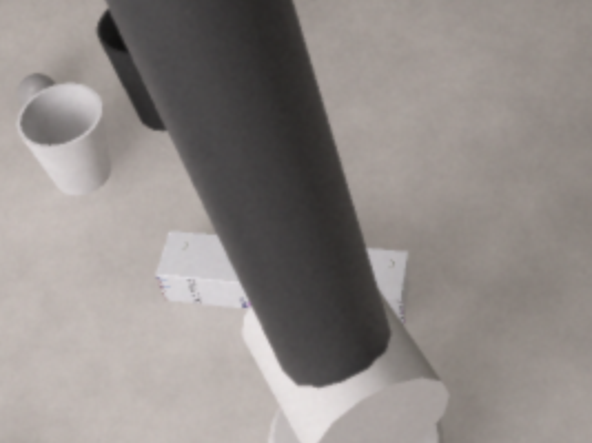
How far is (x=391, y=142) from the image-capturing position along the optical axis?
0.983 m

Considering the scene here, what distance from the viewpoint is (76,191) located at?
3.223 feet

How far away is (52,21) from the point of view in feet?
3.734

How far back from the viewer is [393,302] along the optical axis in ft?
2.774

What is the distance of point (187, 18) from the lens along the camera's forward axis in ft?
1.321

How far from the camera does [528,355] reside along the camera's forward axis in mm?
843

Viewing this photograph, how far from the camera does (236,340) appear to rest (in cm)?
87.9
